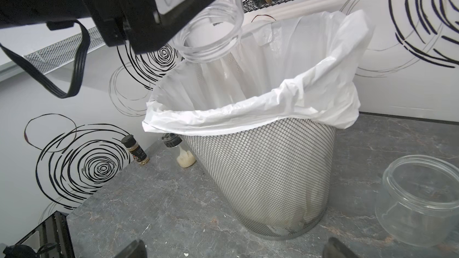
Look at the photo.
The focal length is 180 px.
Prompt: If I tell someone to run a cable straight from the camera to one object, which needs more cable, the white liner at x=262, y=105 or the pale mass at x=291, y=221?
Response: the pale mass

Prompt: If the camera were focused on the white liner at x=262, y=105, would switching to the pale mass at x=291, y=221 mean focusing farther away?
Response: yes

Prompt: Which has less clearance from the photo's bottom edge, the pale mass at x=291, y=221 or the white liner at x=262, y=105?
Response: the pale mass

